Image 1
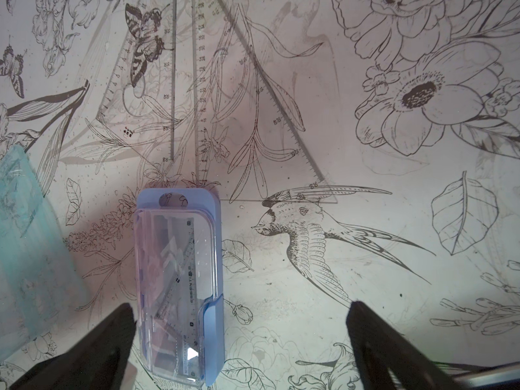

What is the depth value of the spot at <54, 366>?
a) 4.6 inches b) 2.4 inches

b

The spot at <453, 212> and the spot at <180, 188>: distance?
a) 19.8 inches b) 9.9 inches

b

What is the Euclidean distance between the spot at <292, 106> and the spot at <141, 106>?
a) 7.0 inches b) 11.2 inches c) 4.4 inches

a

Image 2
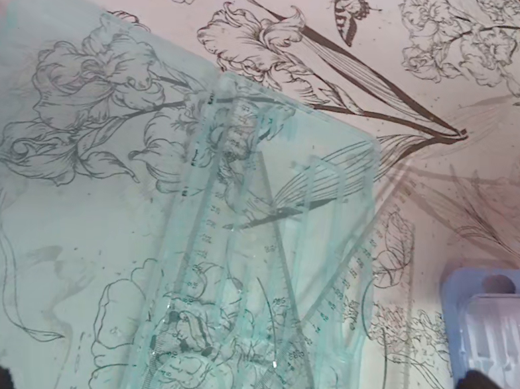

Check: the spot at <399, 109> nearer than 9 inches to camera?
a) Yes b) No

b

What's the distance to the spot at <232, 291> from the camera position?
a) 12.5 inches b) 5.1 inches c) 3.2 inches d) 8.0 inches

a

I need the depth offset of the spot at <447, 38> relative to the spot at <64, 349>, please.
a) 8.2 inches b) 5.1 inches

a

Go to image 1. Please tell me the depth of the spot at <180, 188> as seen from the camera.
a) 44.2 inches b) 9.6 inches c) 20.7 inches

b

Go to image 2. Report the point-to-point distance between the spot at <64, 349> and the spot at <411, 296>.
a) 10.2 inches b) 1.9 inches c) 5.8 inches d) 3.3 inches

a

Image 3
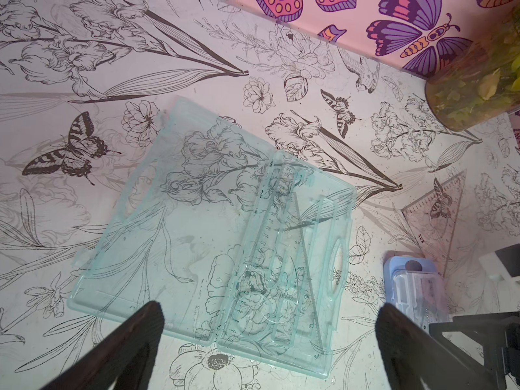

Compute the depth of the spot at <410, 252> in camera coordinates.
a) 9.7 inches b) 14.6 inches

b

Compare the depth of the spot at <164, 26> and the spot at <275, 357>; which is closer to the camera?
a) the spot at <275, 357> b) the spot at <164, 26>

a

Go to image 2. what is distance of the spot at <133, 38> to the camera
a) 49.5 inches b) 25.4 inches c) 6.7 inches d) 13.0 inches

d

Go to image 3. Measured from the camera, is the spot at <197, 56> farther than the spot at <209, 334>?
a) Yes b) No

a

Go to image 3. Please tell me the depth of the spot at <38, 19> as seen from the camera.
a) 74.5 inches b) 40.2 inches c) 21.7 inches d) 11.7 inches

d

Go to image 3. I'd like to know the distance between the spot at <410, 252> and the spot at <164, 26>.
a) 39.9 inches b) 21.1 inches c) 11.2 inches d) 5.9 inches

b

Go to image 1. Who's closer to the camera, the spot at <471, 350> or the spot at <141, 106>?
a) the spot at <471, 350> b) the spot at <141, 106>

a

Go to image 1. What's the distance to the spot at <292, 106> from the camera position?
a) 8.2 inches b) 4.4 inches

a

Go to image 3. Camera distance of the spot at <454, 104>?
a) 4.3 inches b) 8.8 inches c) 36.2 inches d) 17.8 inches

d

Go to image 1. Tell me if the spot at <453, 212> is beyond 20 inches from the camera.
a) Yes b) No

b

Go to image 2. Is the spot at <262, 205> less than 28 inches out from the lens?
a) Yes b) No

a

